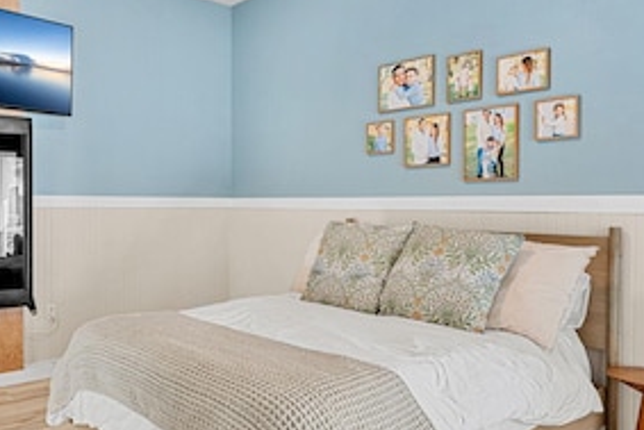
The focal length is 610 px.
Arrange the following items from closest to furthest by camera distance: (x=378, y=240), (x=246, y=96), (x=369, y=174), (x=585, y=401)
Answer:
(x=585, y=401)
(x=378, y=240)
(x=369, y=174)
(x=246, y=96)

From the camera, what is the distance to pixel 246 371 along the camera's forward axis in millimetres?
1957

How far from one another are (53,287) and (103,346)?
1804 mm

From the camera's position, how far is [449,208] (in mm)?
3594

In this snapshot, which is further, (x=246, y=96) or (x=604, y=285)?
(x=246, y=96)

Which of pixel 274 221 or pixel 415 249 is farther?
pixel 274 221

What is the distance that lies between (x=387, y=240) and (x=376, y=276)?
9.1 inches

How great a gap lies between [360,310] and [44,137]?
2377 mm

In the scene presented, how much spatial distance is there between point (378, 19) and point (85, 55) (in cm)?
200

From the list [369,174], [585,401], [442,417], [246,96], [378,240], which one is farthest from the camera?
[246,96]

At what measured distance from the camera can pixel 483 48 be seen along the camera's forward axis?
11.2 feet

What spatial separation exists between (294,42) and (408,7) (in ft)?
3.27

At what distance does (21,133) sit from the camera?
11.6 ft

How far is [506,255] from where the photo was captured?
9.49 ft

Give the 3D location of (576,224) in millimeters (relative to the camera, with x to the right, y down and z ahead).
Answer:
(1167, 35, 3164)

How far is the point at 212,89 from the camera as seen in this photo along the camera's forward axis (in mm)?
4854

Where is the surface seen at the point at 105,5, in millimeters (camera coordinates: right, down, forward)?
(-1568, -1511, 4115)

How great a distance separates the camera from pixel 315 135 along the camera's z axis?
171 inches

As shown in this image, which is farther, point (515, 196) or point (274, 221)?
point (274, 221)

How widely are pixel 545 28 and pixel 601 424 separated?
187cm

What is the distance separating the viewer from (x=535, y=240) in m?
3.22

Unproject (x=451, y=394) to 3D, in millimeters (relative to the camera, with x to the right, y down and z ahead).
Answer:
(407, 597, 2167)

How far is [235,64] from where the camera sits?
495 cm
